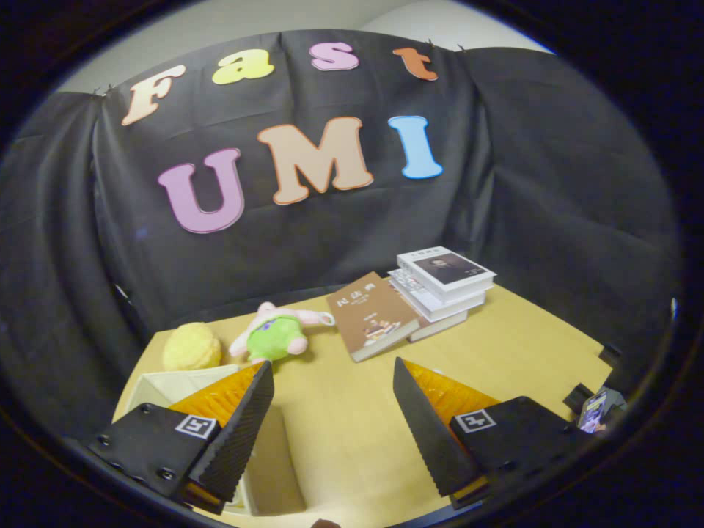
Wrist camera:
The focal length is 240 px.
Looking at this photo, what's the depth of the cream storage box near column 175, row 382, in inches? ~10.2 inches
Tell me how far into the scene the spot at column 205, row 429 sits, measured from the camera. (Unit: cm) ~5.3 centimetres
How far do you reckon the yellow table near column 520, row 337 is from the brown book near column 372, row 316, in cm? ~39.2 centimetres
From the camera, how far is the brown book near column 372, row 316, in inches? ~22.1 inches
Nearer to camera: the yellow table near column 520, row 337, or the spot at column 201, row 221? The yellow table near column 520, row 337
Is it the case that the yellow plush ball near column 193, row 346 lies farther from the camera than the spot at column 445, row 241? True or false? False
